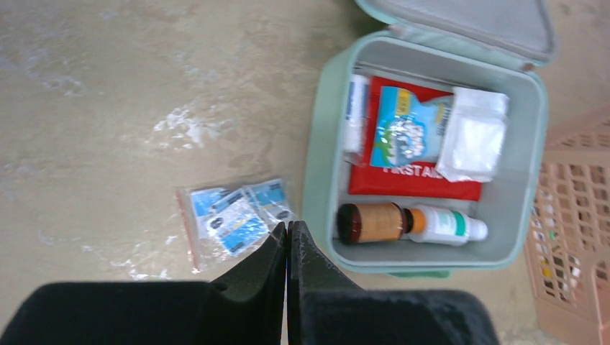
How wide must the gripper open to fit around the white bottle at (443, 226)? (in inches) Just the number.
1.6

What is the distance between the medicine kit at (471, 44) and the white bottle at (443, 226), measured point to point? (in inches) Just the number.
7.8

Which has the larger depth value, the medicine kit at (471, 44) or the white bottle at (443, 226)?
white bottle

